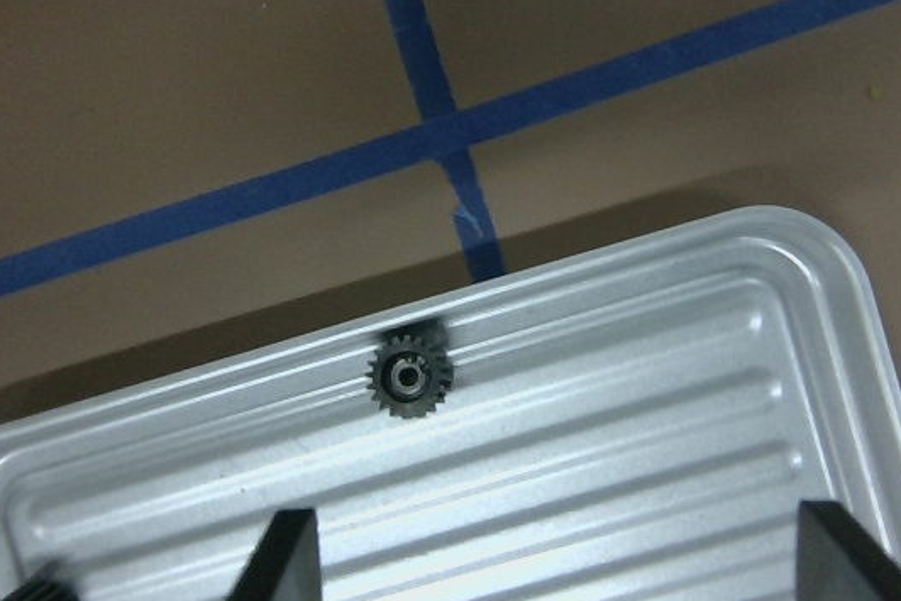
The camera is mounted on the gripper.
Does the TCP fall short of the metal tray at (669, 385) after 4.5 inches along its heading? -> no
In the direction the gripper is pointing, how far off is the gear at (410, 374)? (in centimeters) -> That'd be 5.1 centimeters.
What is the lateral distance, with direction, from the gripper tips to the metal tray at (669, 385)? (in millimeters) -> That's 36 millimeters to the right.
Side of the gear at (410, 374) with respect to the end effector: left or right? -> Left.
